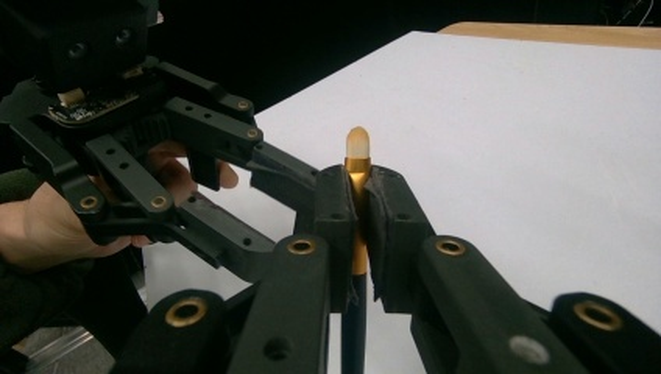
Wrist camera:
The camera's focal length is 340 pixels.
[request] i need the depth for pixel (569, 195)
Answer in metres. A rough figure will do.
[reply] 0.22
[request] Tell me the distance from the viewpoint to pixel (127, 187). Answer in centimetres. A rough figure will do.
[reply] 13
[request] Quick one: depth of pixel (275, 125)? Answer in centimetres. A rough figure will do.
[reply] 45
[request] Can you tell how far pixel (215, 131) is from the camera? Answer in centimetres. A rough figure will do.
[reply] 16
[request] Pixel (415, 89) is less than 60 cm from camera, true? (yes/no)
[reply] yes
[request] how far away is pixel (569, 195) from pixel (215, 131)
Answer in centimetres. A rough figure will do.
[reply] 22
